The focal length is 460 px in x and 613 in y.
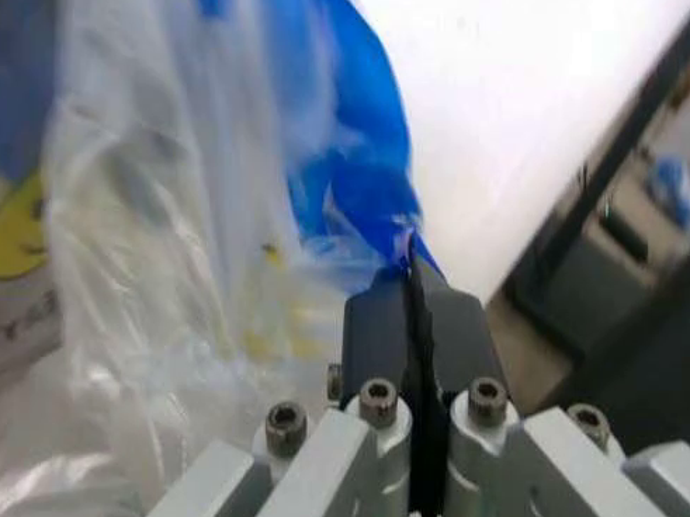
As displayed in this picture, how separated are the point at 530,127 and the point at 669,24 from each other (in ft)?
0.512

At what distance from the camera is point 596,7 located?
0.364 metres

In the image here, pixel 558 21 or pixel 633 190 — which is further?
pixel 633 190

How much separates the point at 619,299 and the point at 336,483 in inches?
49.49

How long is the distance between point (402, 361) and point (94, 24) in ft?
0.581

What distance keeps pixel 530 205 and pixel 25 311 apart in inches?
18.48

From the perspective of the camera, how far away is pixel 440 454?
0.093 meters

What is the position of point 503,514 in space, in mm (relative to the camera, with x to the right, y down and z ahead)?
(29, 35, 81)

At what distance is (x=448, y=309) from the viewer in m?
0.112

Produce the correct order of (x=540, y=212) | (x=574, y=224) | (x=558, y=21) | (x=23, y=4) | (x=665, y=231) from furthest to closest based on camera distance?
1. (x=665, y=231)
2. (x=574, y=224)
3. (x=540, y=212)
4. (x=558, y=21)
5. (x=23, y=4)

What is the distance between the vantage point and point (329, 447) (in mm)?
74

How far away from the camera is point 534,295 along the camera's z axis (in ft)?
3.310

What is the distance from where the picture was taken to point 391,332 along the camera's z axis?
0.356 ft

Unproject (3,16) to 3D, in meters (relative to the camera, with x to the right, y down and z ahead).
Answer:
(-0.126, -0.067, 0.175)

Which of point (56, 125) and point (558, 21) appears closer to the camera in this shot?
point (56, 125)

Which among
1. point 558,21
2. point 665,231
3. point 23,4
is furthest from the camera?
point 665,231

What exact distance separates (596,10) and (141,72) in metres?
0.349

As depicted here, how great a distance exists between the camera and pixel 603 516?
2.32 inches

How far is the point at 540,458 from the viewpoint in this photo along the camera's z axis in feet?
0.226

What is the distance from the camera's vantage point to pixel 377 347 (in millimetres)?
104

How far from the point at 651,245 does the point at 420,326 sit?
6.019 ft

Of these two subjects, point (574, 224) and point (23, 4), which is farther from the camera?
point (574, 224)

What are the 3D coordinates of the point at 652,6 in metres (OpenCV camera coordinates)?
(0.274, -0.168, 0.397)
